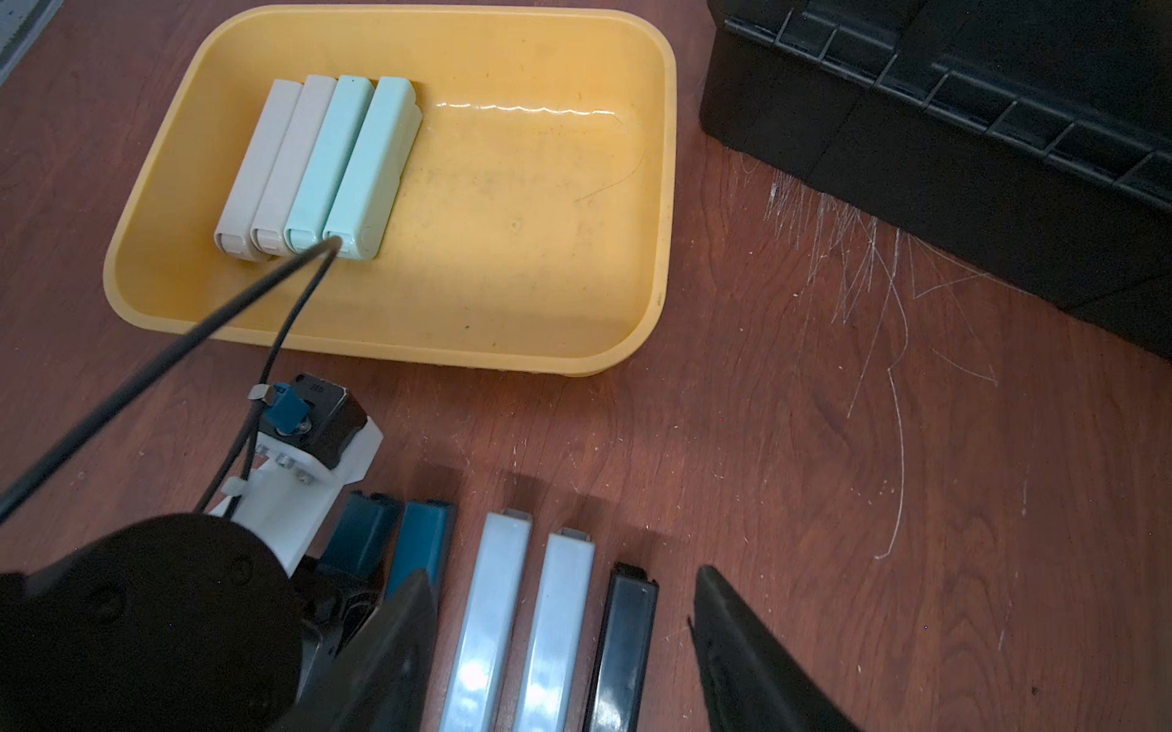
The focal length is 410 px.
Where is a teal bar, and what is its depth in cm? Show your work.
Location: (360, 215)
Edge pixels: (345, 257), (404, 78)
Apparent span = sqrt((404 - 345)^2 + (257 - 78)^2) = 188 px
Real span ≈ 14.5 cm
Distance from the camera = focal length * real span / apparent span = 410 * 14.5 / 188 = 31.6 cm
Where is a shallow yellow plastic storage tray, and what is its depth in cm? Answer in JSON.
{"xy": [519, 268], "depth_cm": 31.4}
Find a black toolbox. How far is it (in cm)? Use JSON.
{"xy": [983, 120], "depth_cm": 21.3}
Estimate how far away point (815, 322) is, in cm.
29.1
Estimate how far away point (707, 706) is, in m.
0.079
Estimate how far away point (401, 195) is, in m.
0.337
